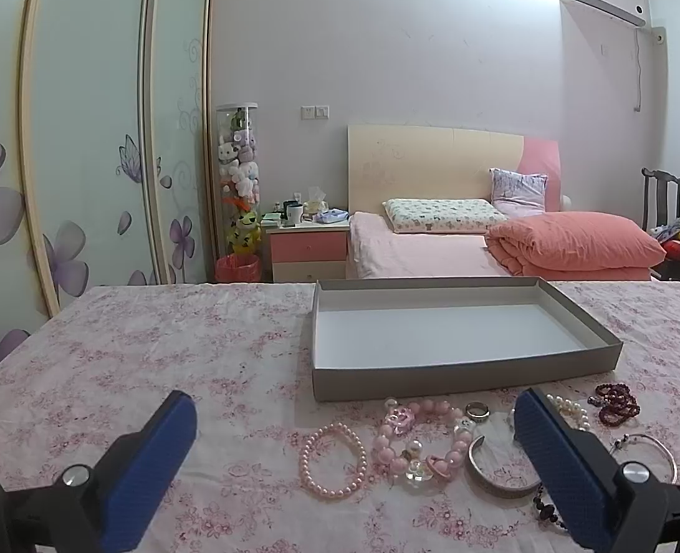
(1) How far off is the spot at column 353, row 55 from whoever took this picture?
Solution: 211.4 cm
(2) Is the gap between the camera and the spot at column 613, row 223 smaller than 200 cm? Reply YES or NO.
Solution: YES
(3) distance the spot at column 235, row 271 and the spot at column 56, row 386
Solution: 178.3 cm
